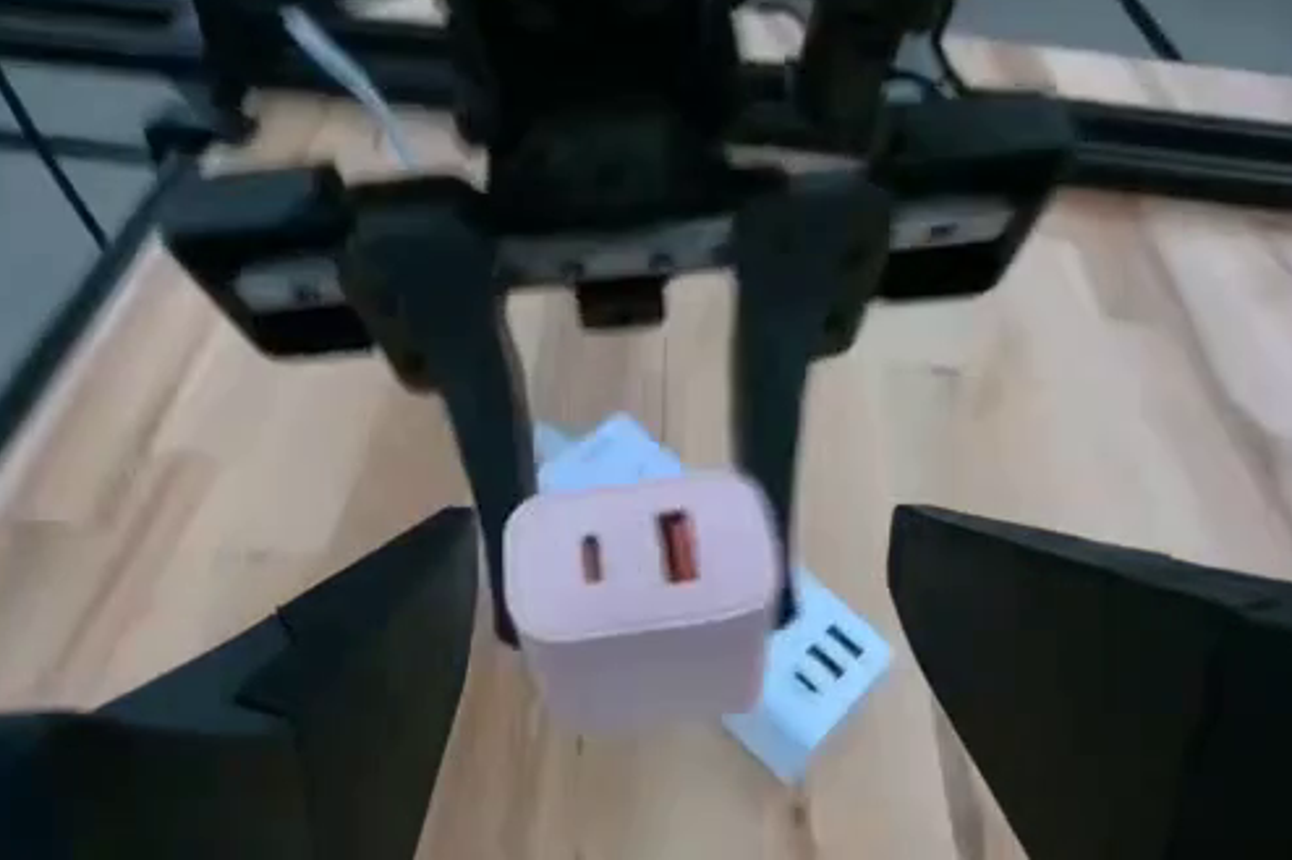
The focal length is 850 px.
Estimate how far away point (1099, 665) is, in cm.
7.1
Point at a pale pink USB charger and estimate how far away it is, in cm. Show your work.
Pixel: (639, 560)
Endpoints: (516, 620), (778, 585)
Size in pixels = √((778 − 516)² + (620 − 585)²) = 264 px
Physical size ≈ 4.0 cm
Depth = focal length × physical size ÷ size in pixels = 850 × 4.0 ÷ 264 = 12.9 cm
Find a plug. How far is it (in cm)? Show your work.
Pixel: (833, 654)
Endpoints: (743, 743), (848, 610)
Size in pixels = √((848 − 743)² + (743 − 610)²) = 169 px
Physical size ≈ 5.5 cm
Depth = focal length × physical size ÷ size in pixels = 850 × 5.5 ÷ 169 = 27.7 cm
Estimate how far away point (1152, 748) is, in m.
0.07
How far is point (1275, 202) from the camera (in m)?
0.52
